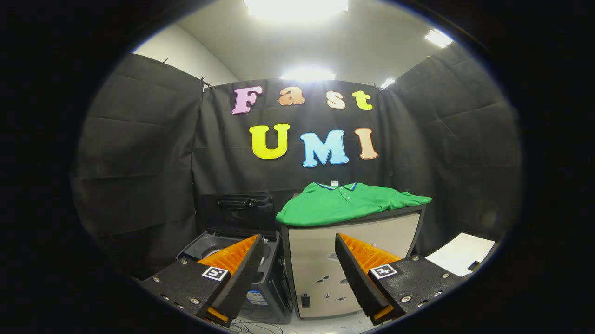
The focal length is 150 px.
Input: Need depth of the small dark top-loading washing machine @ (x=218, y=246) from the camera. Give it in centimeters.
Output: approximately 54.8 centimeters
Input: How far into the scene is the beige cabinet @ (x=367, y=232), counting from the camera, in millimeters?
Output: approximately 326 millimeters
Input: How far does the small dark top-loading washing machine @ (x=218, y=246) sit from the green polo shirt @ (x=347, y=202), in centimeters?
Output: approximately 60.4 centimeters
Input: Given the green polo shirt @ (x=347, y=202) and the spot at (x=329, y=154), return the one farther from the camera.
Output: the spot at (x=329, y=154)
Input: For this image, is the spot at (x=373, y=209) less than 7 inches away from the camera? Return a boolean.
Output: false
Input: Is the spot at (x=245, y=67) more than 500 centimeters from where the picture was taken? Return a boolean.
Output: false
